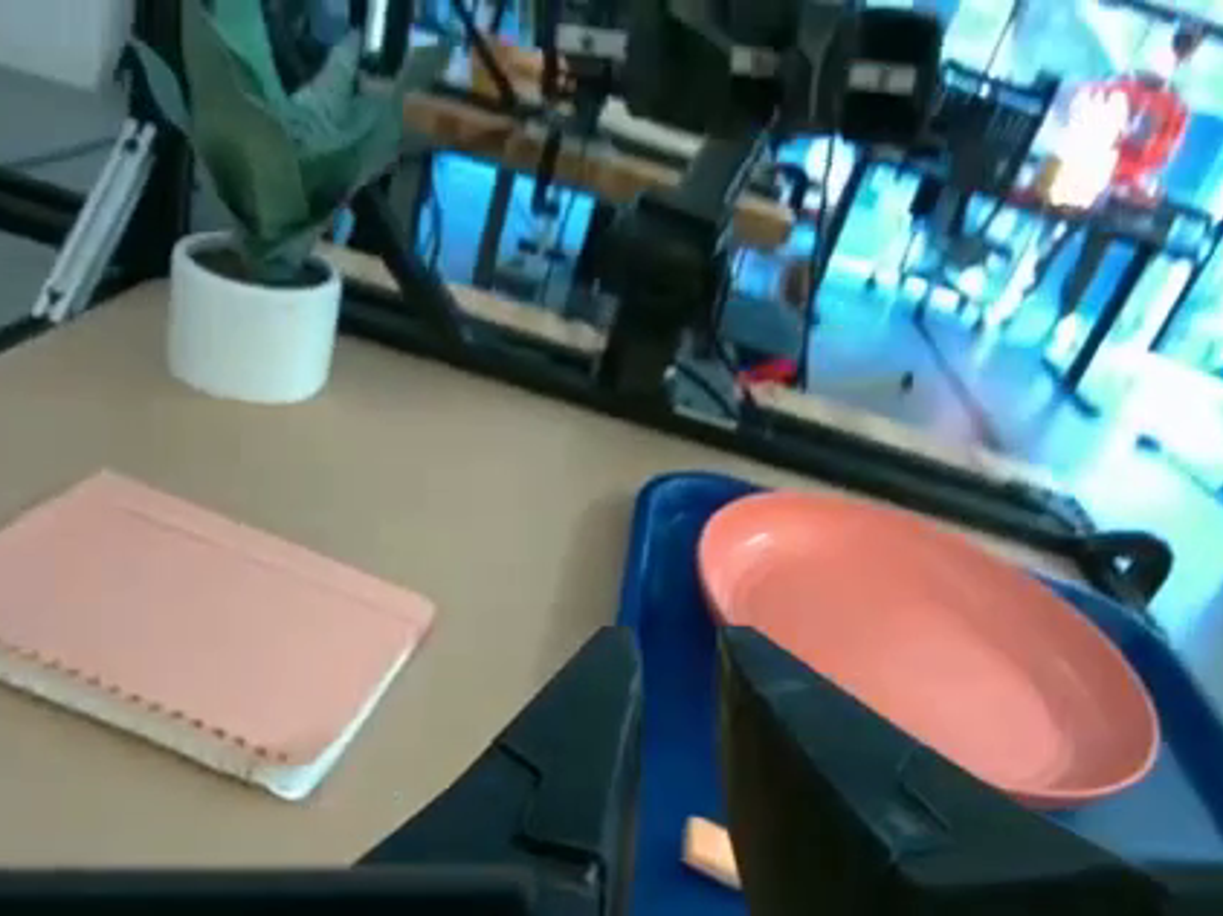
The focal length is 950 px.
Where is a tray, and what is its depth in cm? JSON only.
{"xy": [1201, 813], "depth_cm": 47.9}
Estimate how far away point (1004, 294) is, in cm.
377.7
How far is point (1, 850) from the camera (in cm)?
28.3
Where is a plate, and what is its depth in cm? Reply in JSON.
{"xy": [885, 598], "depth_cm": 56.4}
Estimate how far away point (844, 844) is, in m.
0.064
